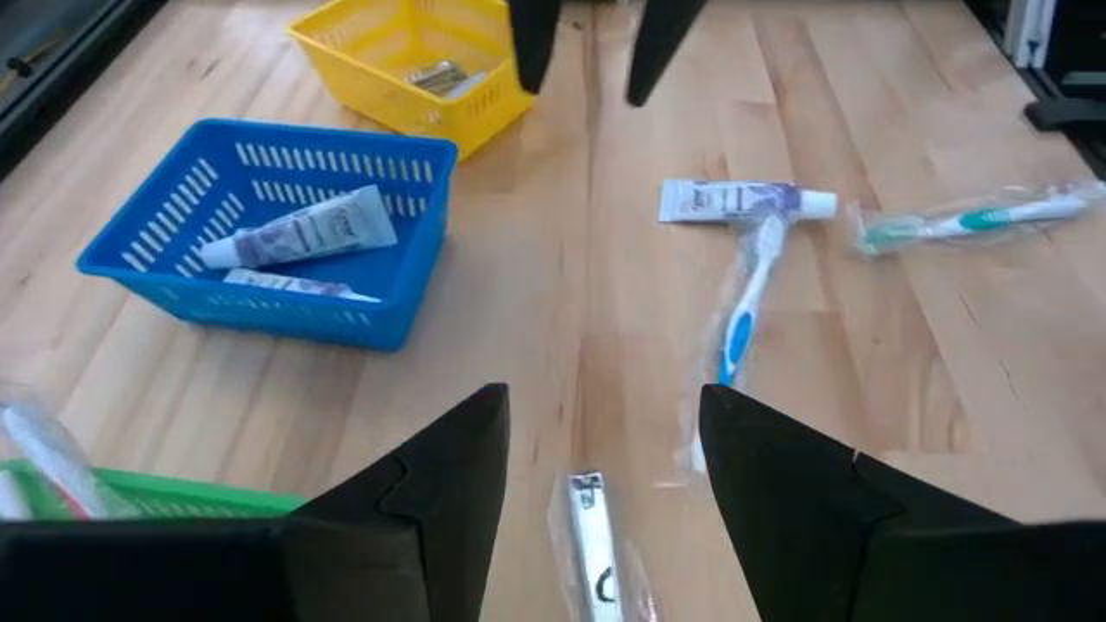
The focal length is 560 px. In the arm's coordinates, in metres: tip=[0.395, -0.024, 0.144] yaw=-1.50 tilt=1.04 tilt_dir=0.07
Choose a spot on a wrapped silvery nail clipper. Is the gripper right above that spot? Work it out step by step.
Wrapped silvery nail clipper: pixel (590, 552)
Where the gripper would land: (586, 595)
Offset right in the picture ≈ 0.002 m
Offset up in the picture ≈ 0.016 m
Picture right, in the arm's axes = (cos(yaw), sin(yaw)) = (cos(-1.50), sin(-1.50)) = (0.071, -0.997)
Picture up, in the arm's axes = (-sin(yaw), cos(yaw)) = (0.997, 0.071)
Move = offset right × picture right + offset up × picture up = 0.002 × (0.071, -0.997) + 0.016 × (0.997, 0.071) = (0.016, -0.001) m
New position = tip + move = (0.395, -0.024) + (0.016, -0.001) = (0.411, -0.025) m
Distance to move = √(0.016² + (-0.001)²) = 0.016 m
Lined up (within 0.02 m)? 0.016 < 0.02, so yes
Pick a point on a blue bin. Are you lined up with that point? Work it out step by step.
Blue bin: pixel (190, 284)
Where the gripper would land: (586, 595)
Offset right in the picture ≈ -0.172 m
Offset up in the picture ≈ 0.112 m
Picture right, in the arm's axes = (cos(yaw), sin(yaw)) = (cos(-1.50), sin(-1.50)) = (0.071, -0.997)
Picture up, in the arm's axes = (-sin(yaw), cos(yaw)) = (0.997, 0.071)
Move = offset right × picture right + offset up × picture up = -0.172 × (0.071, -0.997) + 0.112 × (0.997, 0.071) = (0.099, 0.179) m
New position = tip + move = (0.395, -0.024) + (0.099, 0.179) = (0.494, 0.155) m
Distance to move = √(0.099² + 0.179²) = 0.205 m
Lined up (within 0.02 m)? 0.205 ≥ 0.02, so no
